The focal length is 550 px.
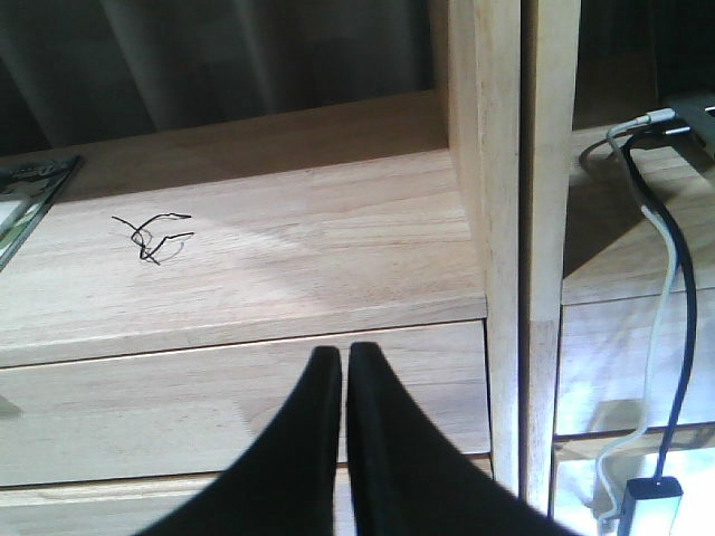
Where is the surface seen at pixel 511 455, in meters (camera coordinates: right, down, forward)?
(0.120, 0.152, 0.402)

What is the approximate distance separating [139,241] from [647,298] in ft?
1.15

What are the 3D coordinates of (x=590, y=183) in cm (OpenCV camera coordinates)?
(16.9, -4.2, 38.3)

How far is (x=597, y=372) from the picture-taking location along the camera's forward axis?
13.98 inches

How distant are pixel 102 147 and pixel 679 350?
22.68 inches

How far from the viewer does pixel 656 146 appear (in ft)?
1.32

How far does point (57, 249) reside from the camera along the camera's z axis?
1.433 ft

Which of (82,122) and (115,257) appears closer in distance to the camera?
(115,257)

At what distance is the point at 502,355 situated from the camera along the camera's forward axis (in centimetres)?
33.7

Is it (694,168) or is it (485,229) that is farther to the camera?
(694,168)

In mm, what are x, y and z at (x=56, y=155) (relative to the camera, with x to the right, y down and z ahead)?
(-320, -98, 614)

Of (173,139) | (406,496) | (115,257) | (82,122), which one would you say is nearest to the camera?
(406,496)

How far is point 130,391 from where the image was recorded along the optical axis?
0.37 m

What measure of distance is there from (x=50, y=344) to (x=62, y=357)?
0.038ft

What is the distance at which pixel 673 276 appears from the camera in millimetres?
305

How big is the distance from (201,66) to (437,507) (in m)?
0.65

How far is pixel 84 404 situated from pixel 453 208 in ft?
0.94

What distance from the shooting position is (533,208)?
0.27 meters

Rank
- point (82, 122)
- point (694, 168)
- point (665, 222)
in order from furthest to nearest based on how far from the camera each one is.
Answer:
point (82, 122) → point (694, 168) → point (665, 222)

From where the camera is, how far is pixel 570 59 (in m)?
0.23

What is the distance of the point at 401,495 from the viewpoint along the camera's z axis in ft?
0.21

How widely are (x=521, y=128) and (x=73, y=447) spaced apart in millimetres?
378

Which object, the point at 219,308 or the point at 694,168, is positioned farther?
the point at 694,168
